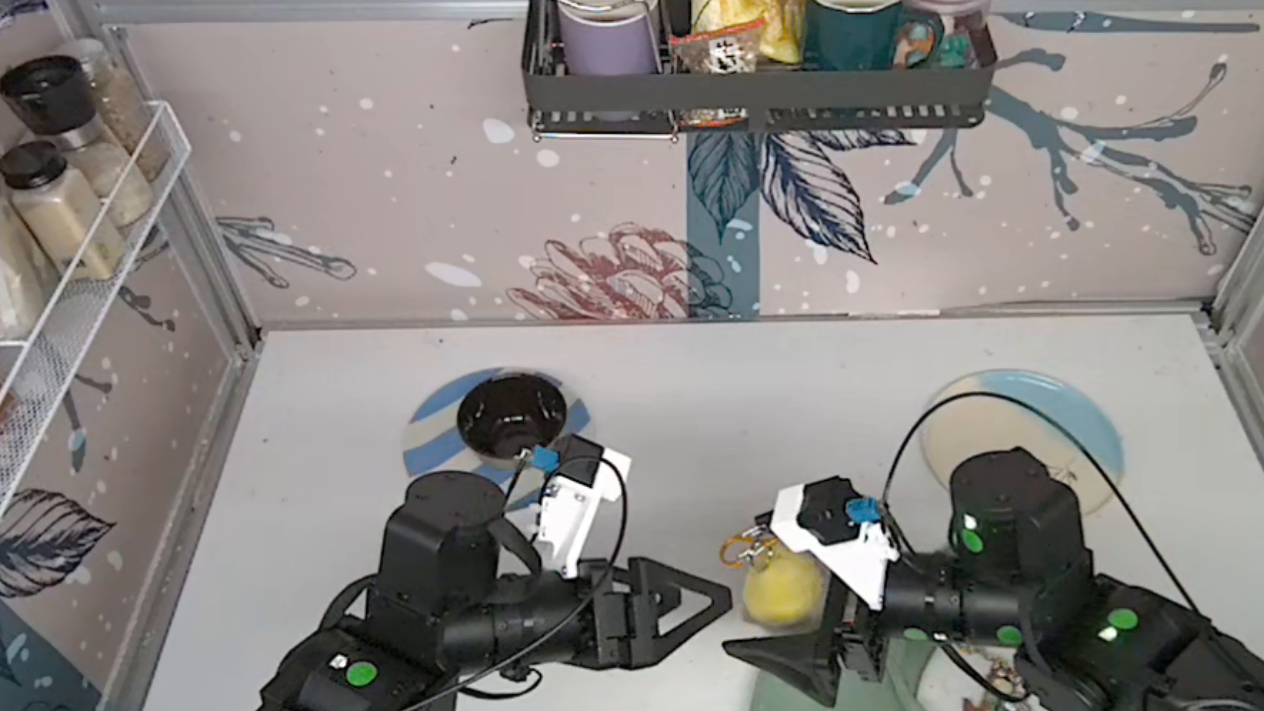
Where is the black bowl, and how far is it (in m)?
(499, 404), 1.076 m
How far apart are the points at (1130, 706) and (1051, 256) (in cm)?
81.3
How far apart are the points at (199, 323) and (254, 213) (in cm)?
15.3
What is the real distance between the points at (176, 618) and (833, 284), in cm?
79.4
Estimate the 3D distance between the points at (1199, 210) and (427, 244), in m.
0.90
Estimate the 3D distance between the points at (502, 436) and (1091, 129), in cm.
71.5
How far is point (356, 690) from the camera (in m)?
0.54
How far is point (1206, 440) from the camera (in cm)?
112.4
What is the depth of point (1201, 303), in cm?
128.4
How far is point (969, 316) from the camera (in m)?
1.27
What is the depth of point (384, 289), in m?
1.25
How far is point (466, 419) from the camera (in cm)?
107.3
